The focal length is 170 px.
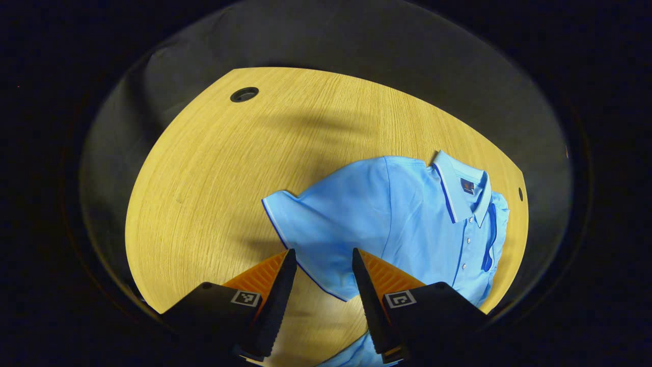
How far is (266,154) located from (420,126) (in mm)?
269

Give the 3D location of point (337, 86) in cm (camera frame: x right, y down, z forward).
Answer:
(2.3, -22.0, 25.9)

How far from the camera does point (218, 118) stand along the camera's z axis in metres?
0.205

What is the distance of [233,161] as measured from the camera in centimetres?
18.2

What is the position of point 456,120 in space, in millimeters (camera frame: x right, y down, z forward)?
(335, -196, 283)

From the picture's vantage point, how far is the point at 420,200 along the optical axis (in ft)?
0.593

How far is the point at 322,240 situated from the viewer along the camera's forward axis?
160mm

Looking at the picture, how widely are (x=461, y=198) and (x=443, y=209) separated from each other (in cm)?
5.1

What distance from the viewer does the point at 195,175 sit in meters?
0.169

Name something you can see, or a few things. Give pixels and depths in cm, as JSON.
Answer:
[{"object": "light blue polo shirt", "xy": [408, 224], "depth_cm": 16.7}, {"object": "wooden table", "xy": [214, 168], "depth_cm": 17.5}]

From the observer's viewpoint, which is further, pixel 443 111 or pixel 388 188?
pixel 443 111

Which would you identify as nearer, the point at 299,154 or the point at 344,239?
the point at 344,239

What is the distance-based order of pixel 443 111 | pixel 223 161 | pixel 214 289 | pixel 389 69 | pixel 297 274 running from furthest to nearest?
pixel 443 111, pixel 389 69, pixel 223 161, pixel 297 274, pixel 214 289

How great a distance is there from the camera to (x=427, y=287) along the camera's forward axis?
6.4 centimetres

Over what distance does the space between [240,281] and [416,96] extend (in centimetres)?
45.9

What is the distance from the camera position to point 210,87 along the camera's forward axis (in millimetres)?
238

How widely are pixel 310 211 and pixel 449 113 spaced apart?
424 mm

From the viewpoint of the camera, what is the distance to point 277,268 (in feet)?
0.359
